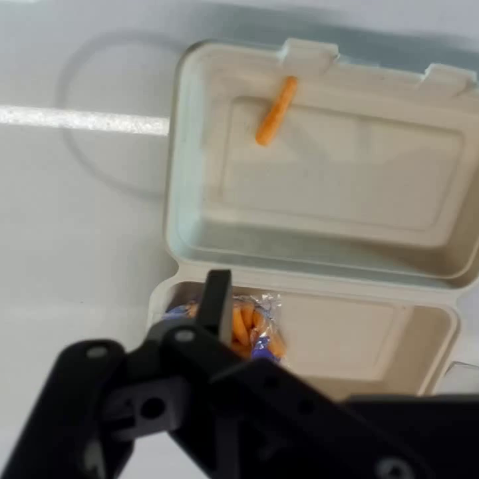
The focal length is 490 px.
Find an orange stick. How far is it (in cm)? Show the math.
Pixel: (273, 120)
Edges: (260, 144), (294, 76)
Apparent size = √((294 - 260)² + (144 - 76)²) = 76 px
Physical size ≈ 4.7 cm
Depth = focal length · physical size / apparent size = 490 · 4.7 / 76 = 30.3 cm
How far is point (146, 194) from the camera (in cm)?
34.5
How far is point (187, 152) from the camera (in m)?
0.313
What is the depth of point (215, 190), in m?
0.336
